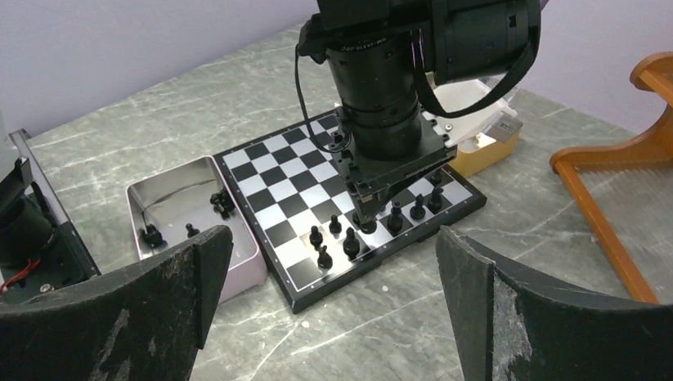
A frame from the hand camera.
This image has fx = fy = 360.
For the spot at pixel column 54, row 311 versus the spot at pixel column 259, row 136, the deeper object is the spot at pixel column 259, row 136.
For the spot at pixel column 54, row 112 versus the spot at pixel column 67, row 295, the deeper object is the spot at pixel column 54, row 112.
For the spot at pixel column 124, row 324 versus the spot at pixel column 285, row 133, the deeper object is the spot at pixel column 285, row 133.
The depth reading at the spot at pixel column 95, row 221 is 0.486 m.
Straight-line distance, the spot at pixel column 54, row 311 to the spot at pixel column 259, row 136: 0.546 m.
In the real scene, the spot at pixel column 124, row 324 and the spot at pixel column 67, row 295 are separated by 0.013 m, point to point.
